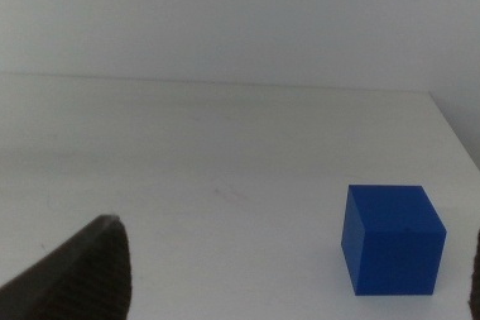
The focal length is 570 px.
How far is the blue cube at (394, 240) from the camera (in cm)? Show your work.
Physical size ~ 6.8 cm
Opposite edges: (394, 185), (394, 295)
Size in the image = 295 - 185 = 110 px
Distance = focal length * physical size / size in the image = 570 * 6.8 / 110 = 35.2 cm
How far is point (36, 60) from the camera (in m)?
0.645
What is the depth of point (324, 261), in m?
0.386
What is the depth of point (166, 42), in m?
0.637
